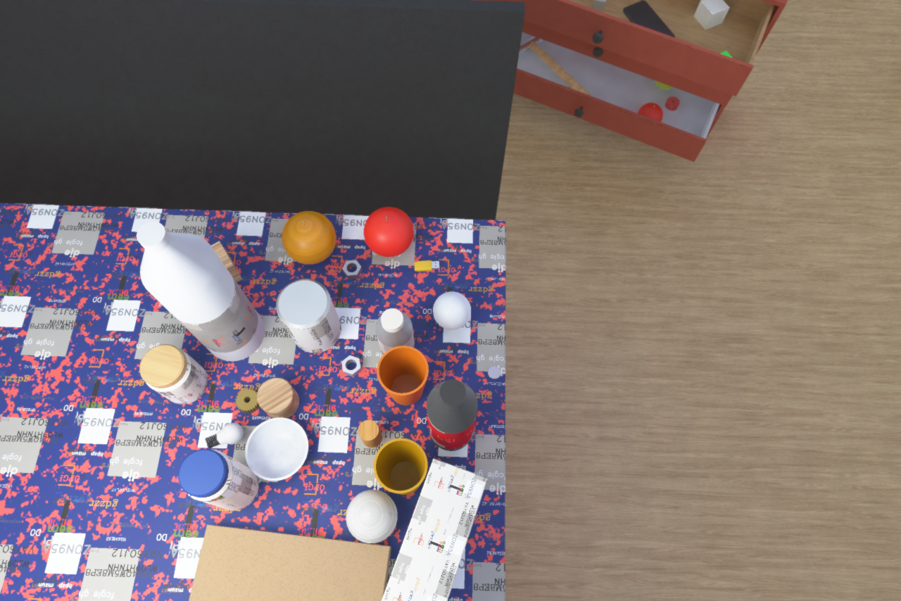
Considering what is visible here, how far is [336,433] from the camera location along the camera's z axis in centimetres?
93.7

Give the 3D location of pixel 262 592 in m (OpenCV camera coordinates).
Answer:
(-0.238, 0.368, 0.833)

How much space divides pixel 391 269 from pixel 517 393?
0.85m

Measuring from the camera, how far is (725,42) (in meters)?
1.68

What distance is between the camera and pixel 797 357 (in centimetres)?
182.9

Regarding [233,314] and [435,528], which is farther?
[233,314]

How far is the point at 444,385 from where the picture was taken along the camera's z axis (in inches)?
29.91

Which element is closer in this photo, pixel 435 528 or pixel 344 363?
pixel 435 528

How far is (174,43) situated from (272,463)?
682mm

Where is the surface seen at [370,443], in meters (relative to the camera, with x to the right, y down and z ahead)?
(-0.109, 0.196, 0.901)

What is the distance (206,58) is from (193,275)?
1.662 feet

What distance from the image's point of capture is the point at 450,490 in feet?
2.28

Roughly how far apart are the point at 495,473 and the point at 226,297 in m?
0.43

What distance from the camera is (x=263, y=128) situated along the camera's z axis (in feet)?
4.11

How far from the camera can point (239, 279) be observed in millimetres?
1027

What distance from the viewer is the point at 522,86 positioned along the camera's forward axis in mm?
1979

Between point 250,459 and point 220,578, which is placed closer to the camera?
point 220,578
